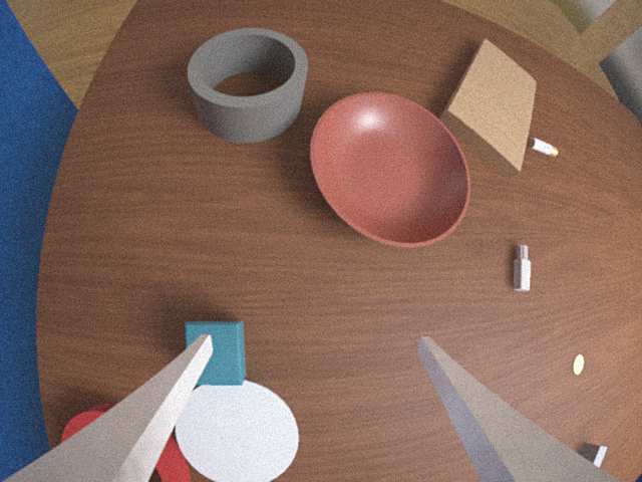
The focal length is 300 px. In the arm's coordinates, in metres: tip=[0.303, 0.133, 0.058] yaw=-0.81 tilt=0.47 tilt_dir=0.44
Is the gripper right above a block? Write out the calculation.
Block: at (223, 353)
Going straight down, the gripper lands at: (295, 332)
Error right in the image ≈ -0.046 m
Error up in the image ≈ -0.012 m
Image right, in the arm's axes = (cos(yaw), sin(yaw)) = (cos(-0.81), sin(-0.81)) = (0.689, -0.724)
Image up, in the arm's axes = (-sin(yaw), cos(yaw)) = (0.724, 0.689)
Move = error right × image right + error up × image up = -0.046 × (0.689, -0.724) + (-0.012) × (0.724, 0.689) = (-0.040, 0.025) m
New position = tip + move = (0.303, 0.133) + (-0.040, 0.025) = (0.263, 0.158) m
Length of the move = √((-0.040)² + 0.025²) = 0.047 m
Lined up (within 0.02 m)? 0.047 ≥ 0.02, so no
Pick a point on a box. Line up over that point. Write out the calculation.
Box: at (494, 107)
Going straight down, the gripper lands at: (295, 332)
Error right in the image ≈ 0.215 m
Error up in the image ≈ 0.229 m
Image right, in the arm's axes = (cos(yaw), sin(yaw)) = (cos(-0.81), sin(-0.81)) = (0.689, -0.724)
Image up, in the arm's axes = (-sin(yaw), cos(yaw)) = (0.724, 0.689)
Move = error right × image right + error up × image up = 0.215 × (0.689, -0.724) + 0.229 × (0.724, 0.689) = (0.314, 0.002) m
New position = tip + move = (0.303, 0.133) + (0.314, 0.002) = (0.617, 0.135) m
Length of the move = √(0.314² + 0.002²) = 0.314 m
Already lined up (within 0.02 m)? 0.314 ≥ 0.02, so no
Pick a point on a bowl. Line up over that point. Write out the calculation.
Bowl: at (390, 169)
Going straight down, the gripper lands at: (295, 332)
Error right in the image ≈ 0.079 m
Error up in the image ≈ 0.134 m
Image right, in the arm's axes = (cos(yaw), sin(yaw)) = (cos(-0.81), sin(-0.81)) = (0.689, -0.724)
Image up, in the arm's axes = (-sin(yaw), cos(yaw)) = (0.724, 0.689)
Move = error right × image right + error up × image up = 0.079 × (0.689, -0.724) + 0.134 × (0.724, 0.689) = (0.151, 0.035) m
New position = tip + move = (0.303, 0.133) + (0.151, 0.035) = (0.454, 0.168) m
Length of the move = √(0.151² + 0.035²) = 0.155 m
Already lined up (within 0.02 m)? 0.155 ≥ 0.02, so no
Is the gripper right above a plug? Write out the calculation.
Plug: at (521, 269)
Going straight down, the gripper lands at: (295, 332)
Error right in the image ≈ 0.213 m
Error up in the image ≈ 0.047 m
Image right, in the arm's axes = (cos(yaw), sin(yaw)) = (cos(-0.81), sin(-0.81)) = (0.689, -0.724)
Image up, in the arm's axes = (-sin(yaw), cos(yaw)) = (0.724, 0.689)
Move = error right × image right + error up × image up = 0.213 × (0.689, -0.724) + 0.047 × (0.724, 0.689) = (0.181, -0.122) m
New position = tip + move = (0.303, 0.133) + (0.181, -0.122) = (0.484, 0.011) m
Length of the move = √(0.181² + (-0.122)²) = 0.218 m
Lined up (within 0.02 m)? 0.218 ≥ 0.02, so no
